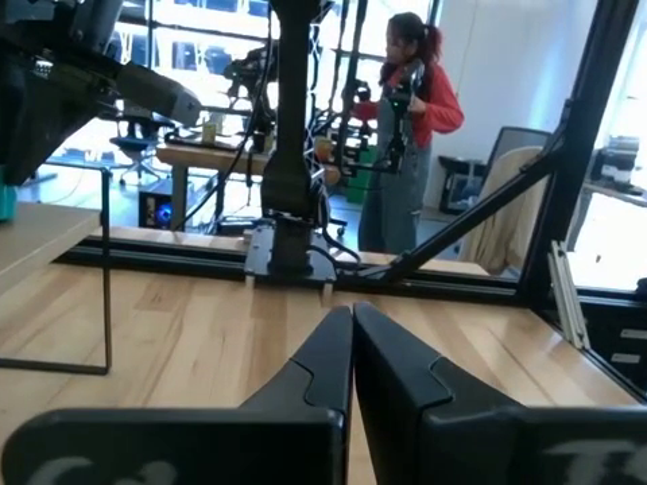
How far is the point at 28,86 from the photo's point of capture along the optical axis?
0.253 meters

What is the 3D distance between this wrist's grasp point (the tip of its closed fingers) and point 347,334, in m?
0.024

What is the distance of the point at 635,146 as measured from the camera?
3436mm

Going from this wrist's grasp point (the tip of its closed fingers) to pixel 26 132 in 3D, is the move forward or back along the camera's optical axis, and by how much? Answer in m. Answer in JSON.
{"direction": "forward", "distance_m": 0.145}

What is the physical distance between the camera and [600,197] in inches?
147.54

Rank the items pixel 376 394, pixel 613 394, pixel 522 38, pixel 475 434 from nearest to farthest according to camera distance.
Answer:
pixel 475 434
pixel 376 394
pixel 613 394
pixel 522 38

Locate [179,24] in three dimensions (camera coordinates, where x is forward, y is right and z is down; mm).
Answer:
(3448, -1154, -1744)

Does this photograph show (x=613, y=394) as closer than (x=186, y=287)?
Yes

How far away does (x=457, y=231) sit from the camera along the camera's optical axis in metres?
0.622

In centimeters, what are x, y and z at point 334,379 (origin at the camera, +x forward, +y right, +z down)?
(6.7, 0.2, 2.1)

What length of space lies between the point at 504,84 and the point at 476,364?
13.278ft

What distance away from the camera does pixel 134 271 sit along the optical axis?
59.3 centimetres

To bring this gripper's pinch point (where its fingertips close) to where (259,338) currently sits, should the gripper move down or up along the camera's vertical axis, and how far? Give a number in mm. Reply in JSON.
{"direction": "down", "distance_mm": 86}

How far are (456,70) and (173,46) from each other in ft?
7.984

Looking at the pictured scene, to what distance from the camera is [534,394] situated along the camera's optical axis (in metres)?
0.450

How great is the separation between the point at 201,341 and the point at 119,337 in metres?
0.082

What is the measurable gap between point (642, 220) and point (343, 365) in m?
4.106

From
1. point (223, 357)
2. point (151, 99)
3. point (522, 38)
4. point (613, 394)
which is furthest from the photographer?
point (522, 38)

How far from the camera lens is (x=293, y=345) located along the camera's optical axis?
0.470 m

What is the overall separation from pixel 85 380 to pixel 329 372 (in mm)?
372

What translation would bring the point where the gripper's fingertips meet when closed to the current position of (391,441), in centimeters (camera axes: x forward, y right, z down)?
(-3.6, 0.5, 1.3)

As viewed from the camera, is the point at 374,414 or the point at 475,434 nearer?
the point at 475,434

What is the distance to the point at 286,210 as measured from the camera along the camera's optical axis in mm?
583

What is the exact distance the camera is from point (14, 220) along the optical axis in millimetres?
281

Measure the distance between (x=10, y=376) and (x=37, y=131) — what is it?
8.84 inches

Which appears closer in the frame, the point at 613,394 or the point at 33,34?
the point at 33,34

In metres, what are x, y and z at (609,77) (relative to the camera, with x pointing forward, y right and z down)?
(0.567, 0.365, -0.211)
